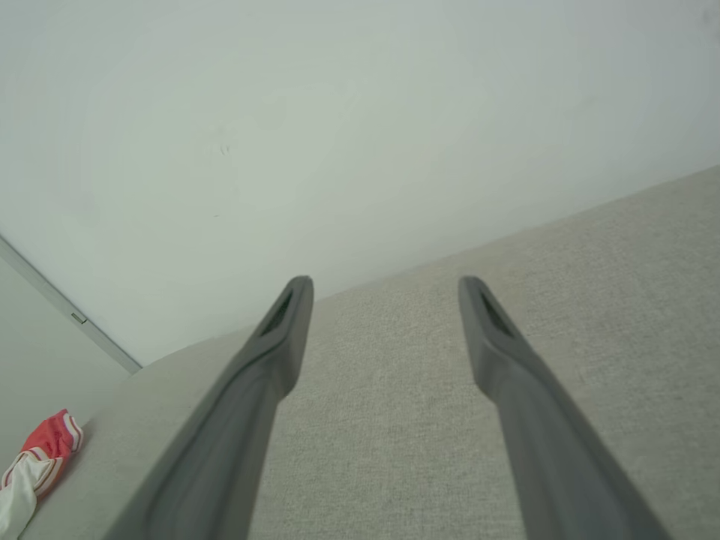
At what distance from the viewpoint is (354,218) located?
648mm

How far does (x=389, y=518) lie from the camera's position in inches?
8.78

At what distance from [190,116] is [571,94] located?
0.595m

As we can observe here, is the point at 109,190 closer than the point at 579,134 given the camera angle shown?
No

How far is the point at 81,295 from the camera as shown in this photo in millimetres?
928

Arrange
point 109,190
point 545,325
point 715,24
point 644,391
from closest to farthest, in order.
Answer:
point 644,391
point 545,325
point 715,24
point 109,190

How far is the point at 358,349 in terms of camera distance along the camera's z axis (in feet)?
1.246

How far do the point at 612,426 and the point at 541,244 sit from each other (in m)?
0.222

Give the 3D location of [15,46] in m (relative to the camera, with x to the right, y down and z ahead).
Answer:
(-0.601, -0.389, 0.624)

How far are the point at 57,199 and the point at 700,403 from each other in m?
1.044

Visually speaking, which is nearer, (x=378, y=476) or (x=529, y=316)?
(x=378, y=476)

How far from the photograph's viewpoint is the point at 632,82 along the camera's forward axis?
1.490 feet

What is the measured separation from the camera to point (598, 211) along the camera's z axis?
1.287 ft

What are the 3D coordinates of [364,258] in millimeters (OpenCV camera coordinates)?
(10, -23, 687)

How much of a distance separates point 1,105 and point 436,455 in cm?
96.9

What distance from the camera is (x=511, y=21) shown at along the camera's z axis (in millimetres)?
453

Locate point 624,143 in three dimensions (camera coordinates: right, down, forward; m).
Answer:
(0.380, -0.182, 0.493)

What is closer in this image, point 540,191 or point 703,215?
point 703,215

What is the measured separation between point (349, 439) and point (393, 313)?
0.493 feet

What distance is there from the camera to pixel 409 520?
21.6 centimetres

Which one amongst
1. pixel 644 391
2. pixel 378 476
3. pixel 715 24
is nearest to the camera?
pixel 644 391

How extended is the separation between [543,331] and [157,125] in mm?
683

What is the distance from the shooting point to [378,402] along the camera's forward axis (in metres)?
0.303
